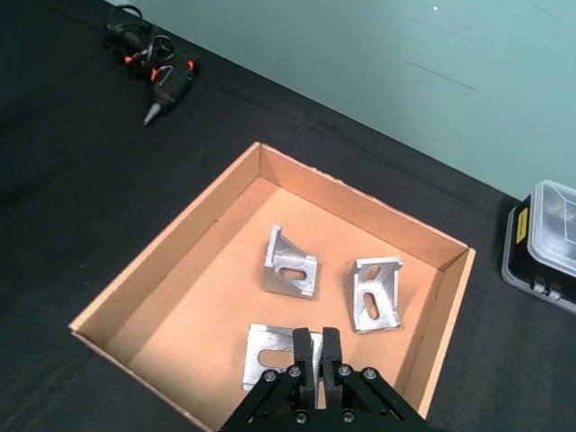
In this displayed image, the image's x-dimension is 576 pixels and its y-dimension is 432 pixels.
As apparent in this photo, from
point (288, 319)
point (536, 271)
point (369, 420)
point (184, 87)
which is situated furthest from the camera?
point (184, 87)

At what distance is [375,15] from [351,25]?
0.156ft

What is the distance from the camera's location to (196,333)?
9.82 inches

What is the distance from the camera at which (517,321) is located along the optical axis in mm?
287

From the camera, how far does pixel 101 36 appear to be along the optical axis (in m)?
0.454

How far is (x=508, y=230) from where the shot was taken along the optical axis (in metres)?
0.339

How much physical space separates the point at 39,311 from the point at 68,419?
77mm

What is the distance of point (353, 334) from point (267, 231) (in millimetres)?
108

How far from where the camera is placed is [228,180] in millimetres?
295

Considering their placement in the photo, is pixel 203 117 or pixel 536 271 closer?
pixel 536 271

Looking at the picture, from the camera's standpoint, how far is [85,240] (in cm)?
28.4

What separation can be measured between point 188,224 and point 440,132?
1.798 ft

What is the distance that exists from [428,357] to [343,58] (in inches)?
22.82

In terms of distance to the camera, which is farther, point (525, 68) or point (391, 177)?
point (525, 68)

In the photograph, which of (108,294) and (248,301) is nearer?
(108,294)

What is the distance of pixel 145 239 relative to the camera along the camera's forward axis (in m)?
0.291

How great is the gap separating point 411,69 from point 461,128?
0.135 metres

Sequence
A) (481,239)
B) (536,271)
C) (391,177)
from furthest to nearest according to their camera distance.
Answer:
(391,177), (481,239), (536,271)

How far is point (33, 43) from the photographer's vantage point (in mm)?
429

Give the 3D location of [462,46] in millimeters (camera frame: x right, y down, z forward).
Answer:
(267, -259, 544)

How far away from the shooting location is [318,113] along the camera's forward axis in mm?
411

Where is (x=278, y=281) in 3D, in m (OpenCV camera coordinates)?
(-0.007, 0.046, 0.256)

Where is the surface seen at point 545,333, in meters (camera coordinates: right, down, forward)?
(0.206, 0.094, 0.284)
